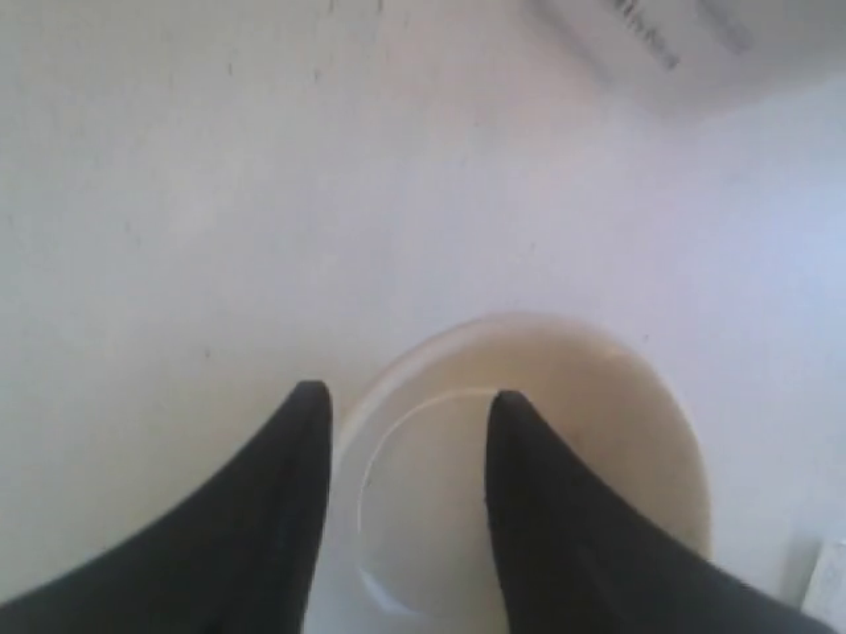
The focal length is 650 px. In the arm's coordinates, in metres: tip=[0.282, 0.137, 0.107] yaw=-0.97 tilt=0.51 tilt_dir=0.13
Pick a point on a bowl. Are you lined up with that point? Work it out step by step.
Bowl: at (595, 396)
Spot straight below the gripper: (332, 408)
Gap right in the image: about 0.082 m
Gap up in the image: about 0.007 m
Image right, in the arm's axes = (cos(yaw), sin(yaw)) = (cos(-0.97), sin(-0.97)) = (0.565, -0.825)
Image up, in the arm's axes = (-sin(yaw), cos(yaw)) = (0.825, 0.565)
Move = gap right * image right + gap up * image up = 0.082 * (0.565, -0.825) + 0.007 * (0.825, 0.565) = (0.052, -0.064) m
Target = tip + move = (0.282, 0.137) + (0.052, -0.064) = (0.334, 0.073) m
Length of the move = sqrt(0.052^2 + (-0.064)^2) = 0.082 m
Lined up (within 0.02 m)? 0.082 >= 0.02, so no
